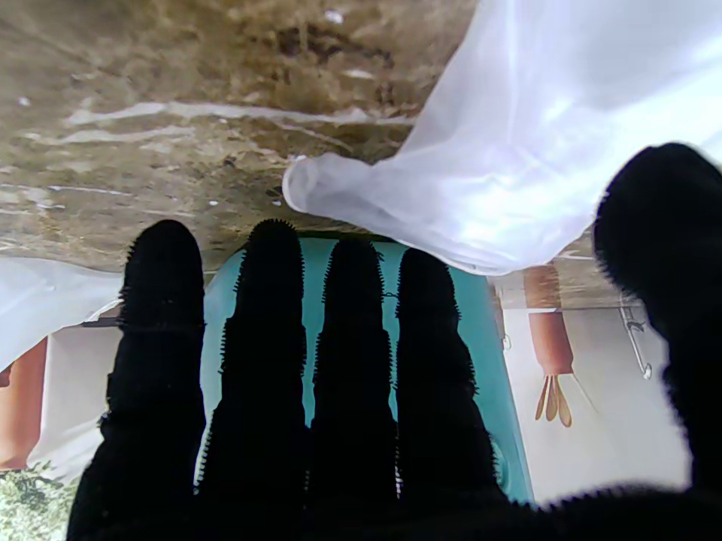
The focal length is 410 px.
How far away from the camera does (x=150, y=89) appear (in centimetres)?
9.0

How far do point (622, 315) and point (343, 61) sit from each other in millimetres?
799

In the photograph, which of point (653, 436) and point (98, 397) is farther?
point (653, 436)

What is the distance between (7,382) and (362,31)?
548mm

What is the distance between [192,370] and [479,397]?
0.14m

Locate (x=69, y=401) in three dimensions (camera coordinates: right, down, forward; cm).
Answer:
(-32.6, 14.7, 44.9)

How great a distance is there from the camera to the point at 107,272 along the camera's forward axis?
242 mm

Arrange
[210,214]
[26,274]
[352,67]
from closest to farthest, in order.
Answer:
[352,67] → [210,214] → [26,274]

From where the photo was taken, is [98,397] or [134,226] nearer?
[134,226]

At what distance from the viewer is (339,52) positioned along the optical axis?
0.272 feet

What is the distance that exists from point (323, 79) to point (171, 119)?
0.04m

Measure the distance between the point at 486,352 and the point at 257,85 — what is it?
165mm

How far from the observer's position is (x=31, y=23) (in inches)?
2.78

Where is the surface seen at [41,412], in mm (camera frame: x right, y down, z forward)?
(-350, 155, 438)

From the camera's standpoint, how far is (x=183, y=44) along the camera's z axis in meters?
0.08

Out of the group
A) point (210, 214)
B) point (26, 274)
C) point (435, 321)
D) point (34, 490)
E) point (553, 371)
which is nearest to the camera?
point (435, 321)

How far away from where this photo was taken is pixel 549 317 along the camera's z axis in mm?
690

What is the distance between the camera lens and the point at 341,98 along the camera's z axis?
0.10 metres

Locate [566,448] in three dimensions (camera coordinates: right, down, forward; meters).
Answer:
(0.315, 0.274, 0.638)

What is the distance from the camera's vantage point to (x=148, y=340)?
3.83 inches

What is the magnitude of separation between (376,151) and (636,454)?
777 millimetres

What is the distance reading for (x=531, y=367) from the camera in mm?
658

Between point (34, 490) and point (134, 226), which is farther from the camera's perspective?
point (34, 490)
